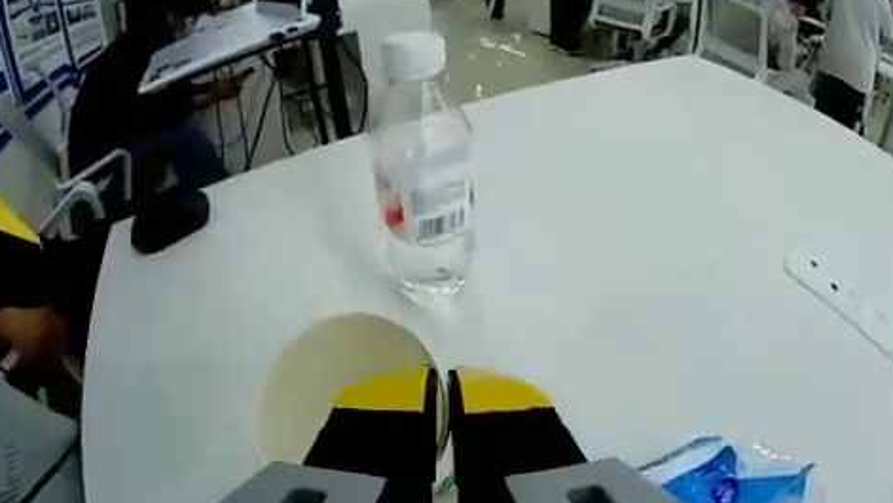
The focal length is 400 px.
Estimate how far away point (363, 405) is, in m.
0.09
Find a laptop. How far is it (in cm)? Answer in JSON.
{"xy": [203, 50], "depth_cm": 48.3}
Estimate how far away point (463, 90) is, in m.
2.77
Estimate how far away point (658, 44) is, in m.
2.44
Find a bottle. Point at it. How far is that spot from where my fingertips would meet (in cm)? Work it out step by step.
Where the fingertips would meet: pixel (475, 360), depth ≈ 12.8 cm
Bottle: pixel (419, 131), depth ≈ 21.0 cm
Ahead = object depth - fingertip depth = 21.0 - 12.8 = 8.2 cm
Right of the fingertips ≈ -2.3 cm
Down from the fingertips ≈ -8.9 cm
Total distance = sqrt(ahead^2 + right^2 + down^2) = sqrt(8.2^2 + (-2.3)^2 + (-8.9)^2) = 12.3 cm
